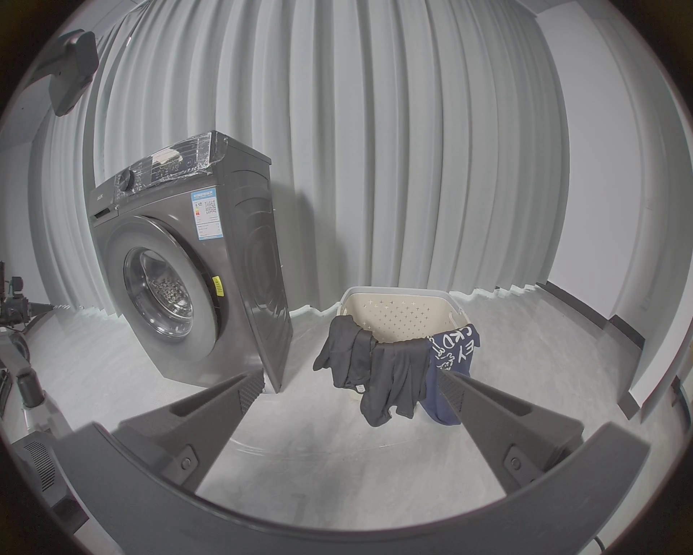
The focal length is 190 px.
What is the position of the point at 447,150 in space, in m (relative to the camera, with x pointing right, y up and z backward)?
(0.560, 0.706, -0.847)

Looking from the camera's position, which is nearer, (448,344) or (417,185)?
(448,344)

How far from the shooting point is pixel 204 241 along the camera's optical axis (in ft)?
1.209

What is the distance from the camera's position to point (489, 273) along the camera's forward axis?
1.192 m

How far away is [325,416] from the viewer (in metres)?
0.559

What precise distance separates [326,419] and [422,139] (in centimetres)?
131.5

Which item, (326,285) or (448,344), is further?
(326,285)

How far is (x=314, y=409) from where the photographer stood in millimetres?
580

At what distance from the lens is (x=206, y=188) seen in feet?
1.055

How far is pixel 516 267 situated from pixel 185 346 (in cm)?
199.2

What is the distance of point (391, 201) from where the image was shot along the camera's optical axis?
0.909 metres

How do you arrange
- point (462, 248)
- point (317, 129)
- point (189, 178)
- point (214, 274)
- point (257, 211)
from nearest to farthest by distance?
point (189, 178), point (214, 274), point (257, 211), point (317, 129), point (462, 248)

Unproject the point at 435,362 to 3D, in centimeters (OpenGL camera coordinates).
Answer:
(21.7, -21.1, -41.4)

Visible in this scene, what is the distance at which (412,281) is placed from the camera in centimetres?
113.7

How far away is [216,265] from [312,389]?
565 millimetres

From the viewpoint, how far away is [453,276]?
1.176 metres

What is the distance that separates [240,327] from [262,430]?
14.82 inches
